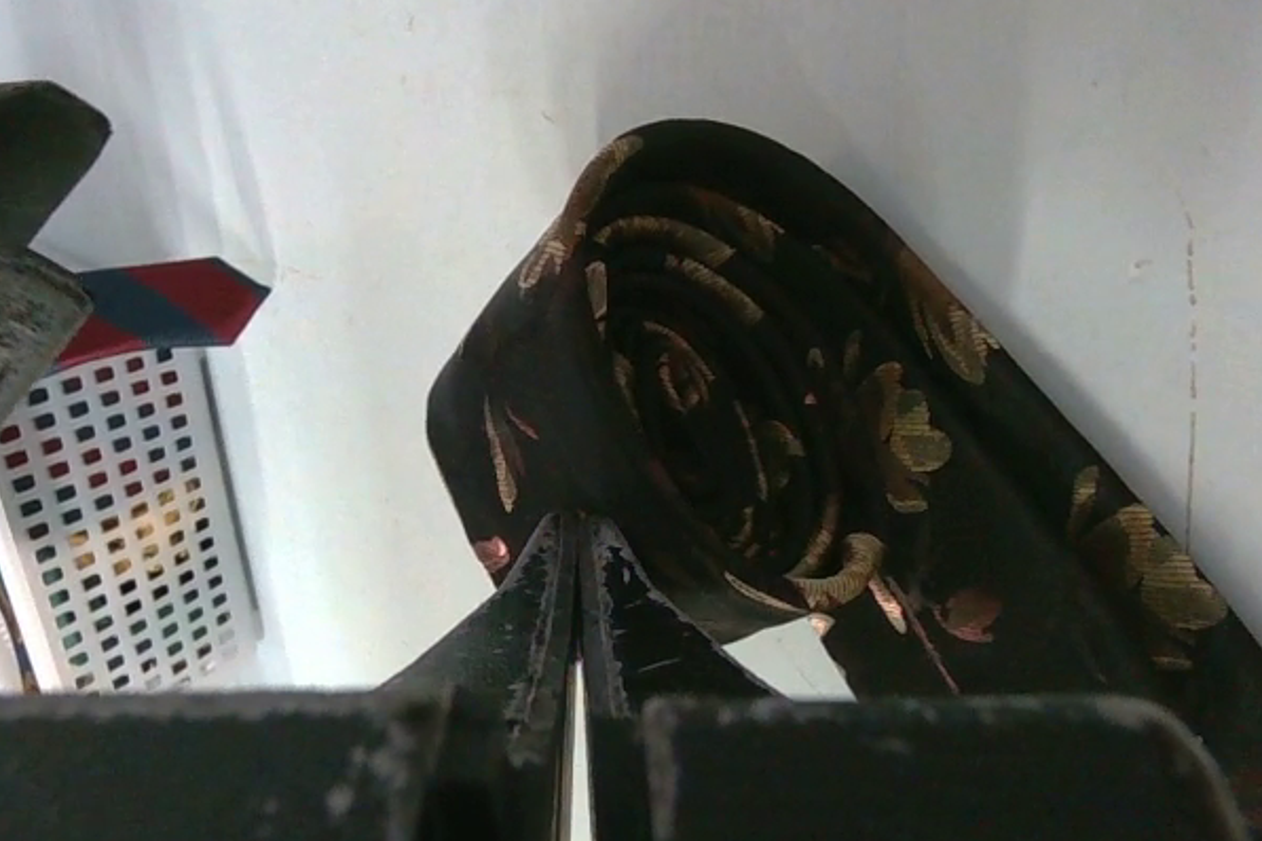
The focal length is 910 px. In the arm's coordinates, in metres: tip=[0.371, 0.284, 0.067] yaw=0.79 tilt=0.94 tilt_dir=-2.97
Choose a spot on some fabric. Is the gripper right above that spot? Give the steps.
Fabric: pixel (726, 379)
Going straight down, the gripper lands at: (680, 483)
Gap right in the picture ≈ -0.001 m
Gap up in the picture ≈ 0.017 m
Picture right, in the arm's axes = (cos(yaw), sin(yaw)) = (cos(0.79), sin(0.79)) = (0.704, 0.710)
Picture up, in the arm's axes = (-sin(yaw), cos(yaw)) = (-0.710, 0.704)
Move = gap right × picture right + gap up × picture up = -0.001 × (0.704, 0.710) + 0.017 × (-0.710, 0.704) = (-0.013, 0.011) m
Goal = tip + move = (0.371, 0.284) + (-0.013, 0.011) = (0.358, 0.295) m
Distance to move = √((-0.013)² + 0.011²) = 0.017 m
Lined up (within 0.02 m)? 0.017 < 0.02, so yes
